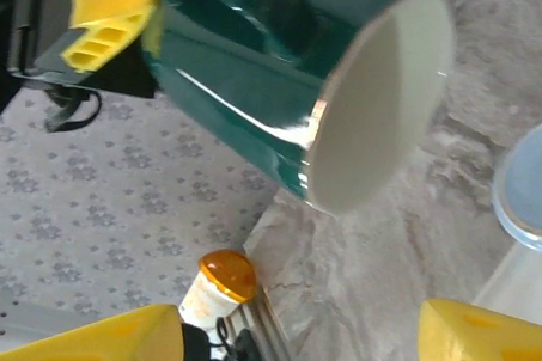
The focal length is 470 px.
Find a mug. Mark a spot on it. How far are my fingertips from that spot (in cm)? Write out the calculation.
Where the fingertips would meet: at (300, 323), depth ≈ 9.3 cm
Mug: at (310, 65), depth ≈ 13.4 cm
Ahead = object depth - fingertip depth = 13.4 - 9.3 = 4.1 cm
Right of the fingertips ≈ 0.3 cm
Down from the fingertips ≈ -5.9 cm
Distance = √(ahead² + right² + down²) = √(4.1² + 0.3² + (-5.9)²) = 7.2 cm
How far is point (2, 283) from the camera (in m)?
0.751
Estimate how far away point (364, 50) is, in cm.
13.4
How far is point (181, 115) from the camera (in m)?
0.767
